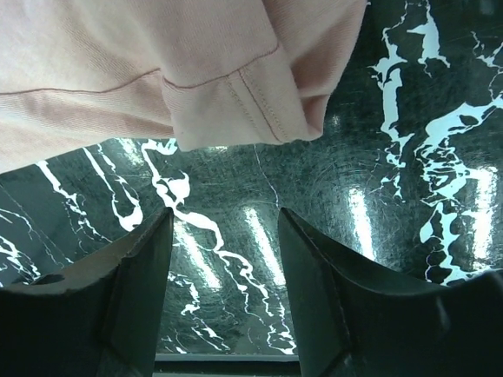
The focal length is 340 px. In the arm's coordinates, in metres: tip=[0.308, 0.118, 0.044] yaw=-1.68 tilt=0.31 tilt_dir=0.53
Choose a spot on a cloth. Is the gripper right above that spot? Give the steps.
Cloth: pixel (73, 55)
Spot straight below the gripper: (237, 169)
Offset right in the image ≈ -0.054 m
Offset up in the image ≈ 0.067 m
Image right, in the arm's axes = (cos(yaw), sin(yaw)) = (cos(-1.68), sin(-1.68)) = (-0.109, -0.994)
Image up, in the arm's axes = (-sin(yaw), cos(yaw)) = (0.994, -0.109)
Move = offset right * image right + offset up * image up = -0.054 * (-0.109, -0.994) + 0.067 * (0.994, -0.109) = (0.072, 0.046) m
New position = tip + move = (0.308, 0.118) + (0.072, 0.046) = (0.380, 0.164) m
Length of the move = sqrt(0.072^2 + 0.046^2) = 0.085 m
Lined up (within 0.02 m)? 0.085 >= 0.02, so no
